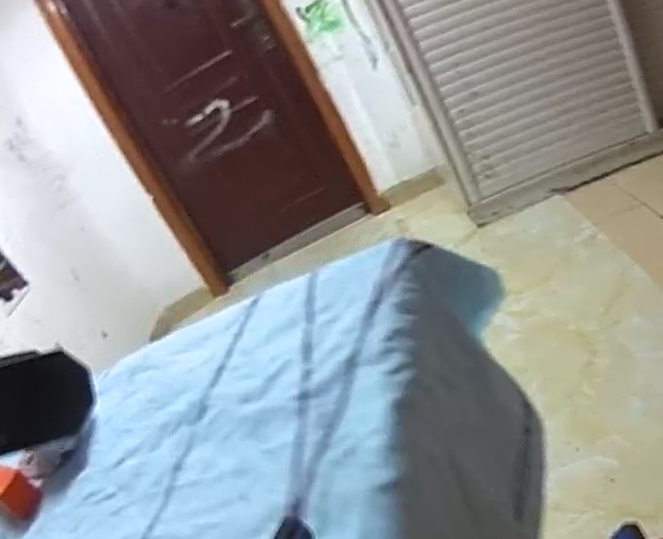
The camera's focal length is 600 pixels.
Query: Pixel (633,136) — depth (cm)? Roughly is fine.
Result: 193
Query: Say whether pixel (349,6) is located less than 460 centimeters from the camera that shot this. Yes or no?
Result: Yes
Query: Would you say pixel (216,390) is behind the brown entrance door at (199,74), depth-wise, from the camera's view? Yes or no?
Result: No
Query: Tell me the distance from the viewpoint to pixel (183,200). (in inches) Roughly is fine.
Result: 106
